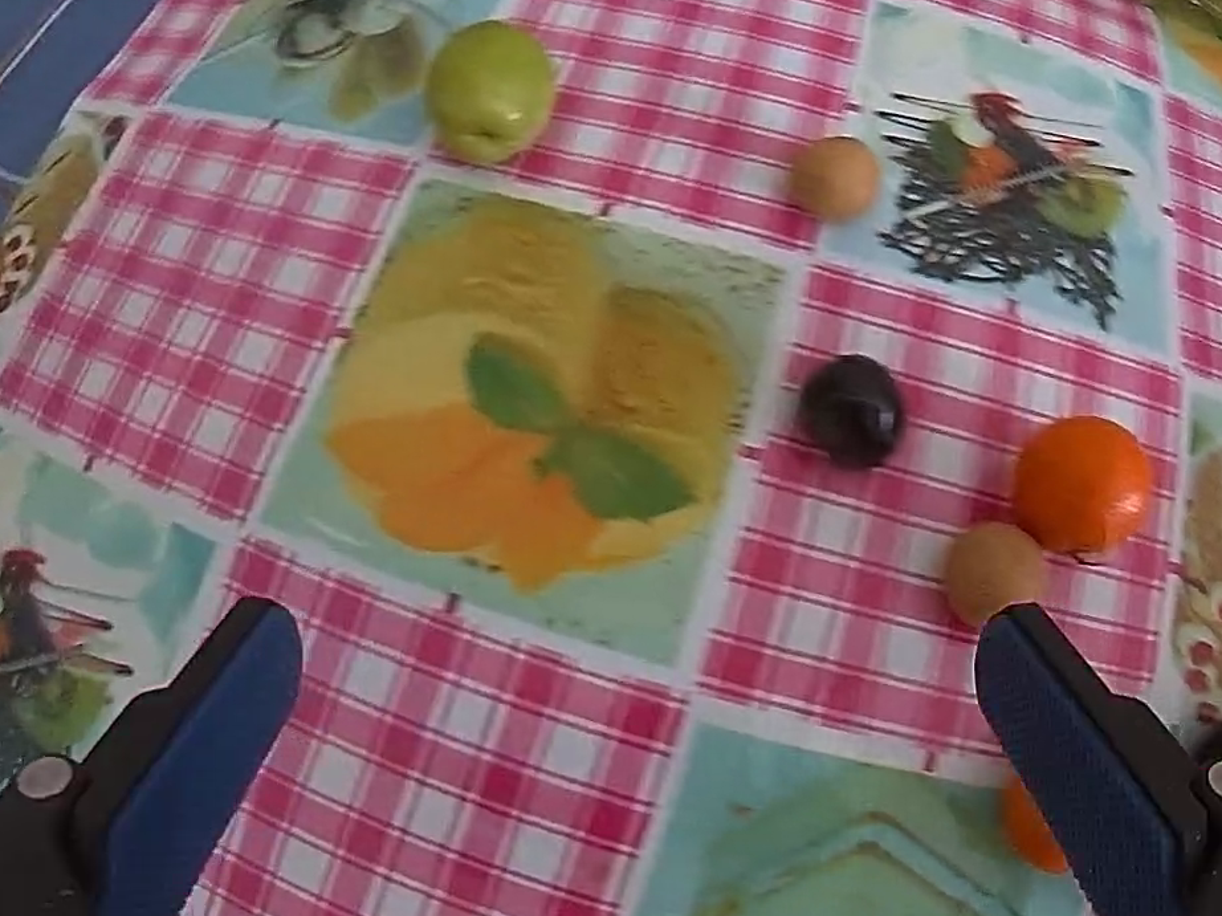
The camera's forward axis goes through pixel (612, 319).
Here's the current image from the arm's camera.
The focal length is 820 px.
(1) Roughly where is the dark cherry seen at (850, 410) relative to the camera, in cm? Use x right, y up, z backward for the axes and give x, y, z.
Solution: (5.0, -1.1, -18.3)
